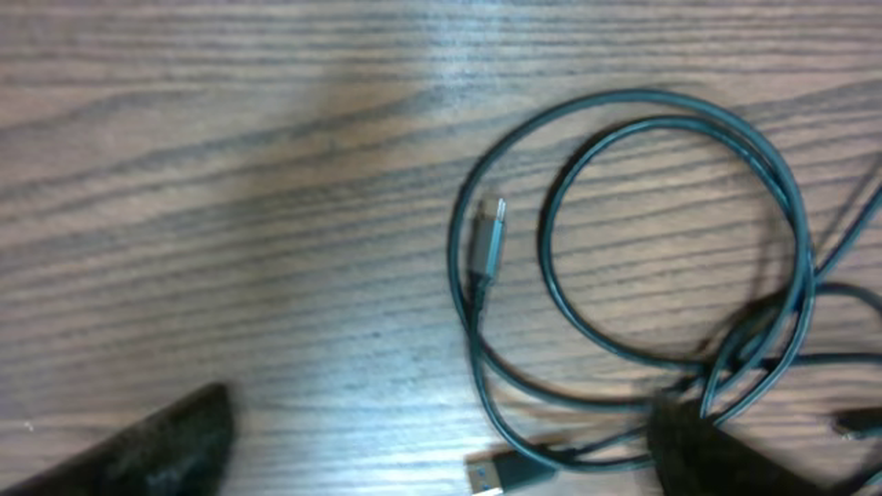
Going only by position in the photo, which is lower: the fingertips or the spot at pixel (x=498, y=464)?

the spot at pixel (x=498, y=464)

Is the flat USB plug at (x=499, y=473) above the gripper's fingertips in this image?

no

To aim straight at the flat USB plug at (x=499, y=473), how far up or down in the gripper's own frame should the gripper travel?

down: 10.6 centimeters

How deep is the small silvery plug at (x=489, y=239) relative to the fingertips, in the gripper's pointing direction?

7.8 centimeters

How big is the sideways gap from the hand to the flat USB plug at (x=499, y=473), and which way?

right: 2.6 centimeters

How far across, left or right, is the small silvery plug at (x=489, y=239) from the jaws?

right: 1.8 centimeters

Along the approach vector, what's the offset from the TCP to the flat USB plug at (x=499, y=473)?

6.5 centimeters

